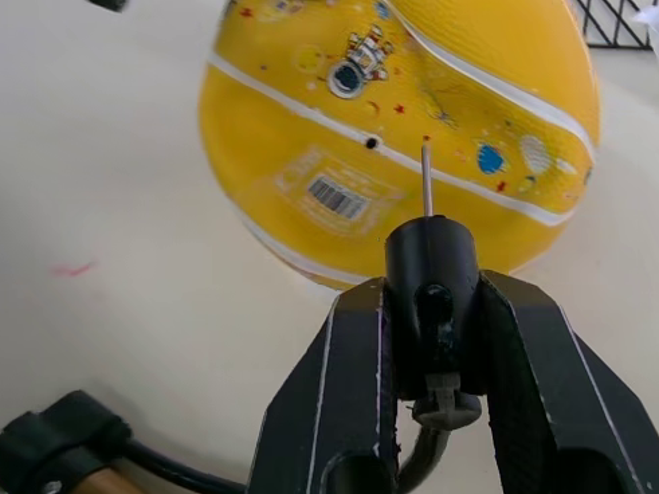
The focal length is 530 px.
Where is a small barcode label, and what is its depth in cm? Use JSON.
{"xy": [328, 192], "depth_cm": 22.8}
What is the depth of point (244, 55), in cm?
22.2
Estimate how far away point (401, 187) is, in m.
0.23
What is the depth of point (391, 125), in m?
0.23
